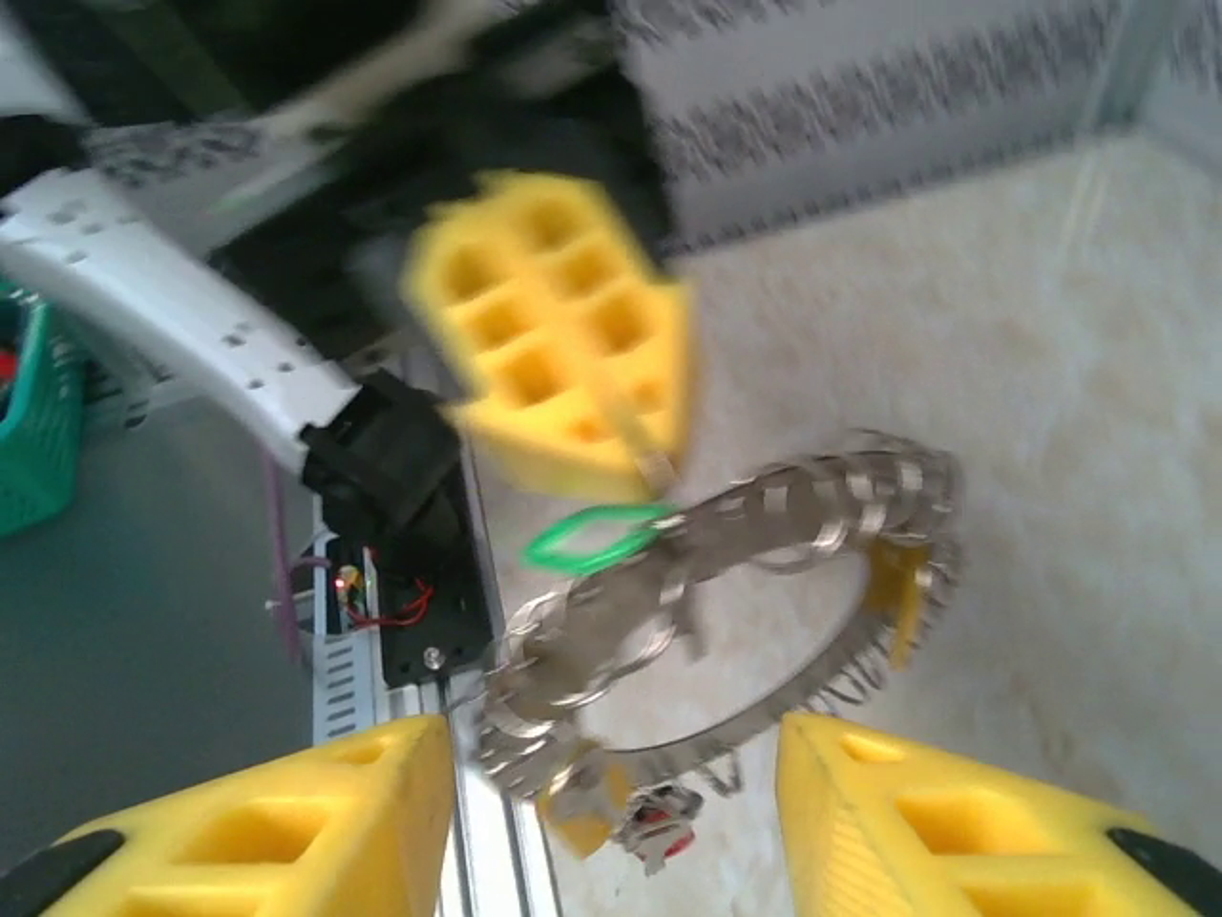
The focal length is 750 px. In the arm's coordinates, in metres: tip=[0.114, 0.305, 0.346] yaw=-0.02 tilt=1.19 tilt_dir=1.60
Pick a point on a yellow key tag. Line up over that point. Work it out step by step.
Yellow key tag: at (583, 807)
Spot straight below the gripper: below the image
Gap right in the image ≈ -0.015 m
Gap up in the image ≈ 0.014 m
Image right, in the arm's axes = (cos(yaw), sin(yaw)) = (cos(-0.02), sin(-0.02)) = (1.000, -0.020)
Image up, in the arm's axes = (-sin(yaw), cos(yaw)) = (0.020, 1.000)
Move = gap right × image right + gap up × image up = -0.015 × (1.000, -0.020) + 0.014 × (0.020, 1.000) = (-0.015, 0.014) m
New position = tip + move = (0.114, 0.305) + (-0.015, 0.014) = (0.099, 0.319) m
Length of the move = √((-0.015)² + 0.014²) = 0.021 m
Lined up before moving (within 0.02 m)? 0.021 ≥ 0.02, so no
